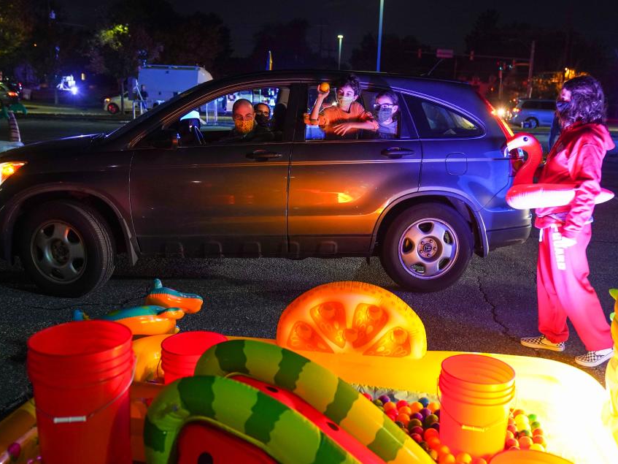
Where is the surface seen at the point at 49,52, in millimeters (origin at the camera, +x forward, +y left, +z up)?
(51588, 21636, 14998)

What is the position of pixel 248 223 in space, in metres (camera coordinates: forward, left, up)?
(5.09, 0.50, 0.07)

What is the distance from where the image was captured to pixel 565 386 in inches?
126

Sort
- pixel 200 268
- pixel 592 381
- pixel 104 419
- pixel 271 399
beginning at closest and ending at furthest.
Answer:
pixel 271 399 < pixel 104 419 < pixel 592 381 < pixel 200 268

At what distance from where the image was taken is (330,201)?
201 inches

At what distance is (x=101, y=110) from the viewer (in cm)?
4045

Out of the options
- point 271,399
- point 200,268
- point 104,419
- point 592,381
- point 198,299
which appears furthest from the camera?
point 200,268

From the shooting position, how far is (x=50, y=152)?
16.9ft

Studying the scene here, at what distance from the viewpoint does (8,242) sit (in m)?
5.06

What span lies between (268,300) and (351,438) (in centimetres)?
318

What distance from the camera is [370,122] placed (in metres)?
5.24

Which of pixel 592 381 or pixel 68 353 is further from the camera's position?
pixel 592 381

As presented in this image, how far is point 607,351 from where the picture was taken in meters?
3.93

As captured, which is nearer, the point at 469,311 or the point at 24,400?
the point at 24,400

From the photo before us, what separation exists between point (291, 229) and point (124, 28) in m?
43.9

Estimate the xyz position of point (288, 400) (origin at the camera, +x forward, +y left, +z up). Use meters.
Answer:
(2.05, 0.07, -0.56)

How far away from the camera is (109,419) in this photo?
84.7 inches

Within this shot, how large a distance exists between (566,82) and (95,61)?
5407 centimetres

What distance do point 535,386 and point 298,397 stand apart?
1.74 m

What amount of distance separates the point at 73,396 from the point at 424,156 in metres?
3.75

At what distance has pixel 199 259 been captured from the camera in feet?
21.1

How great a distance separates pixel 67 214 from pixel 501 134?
146 inches

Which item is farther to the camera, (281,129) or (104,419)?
(281,129)
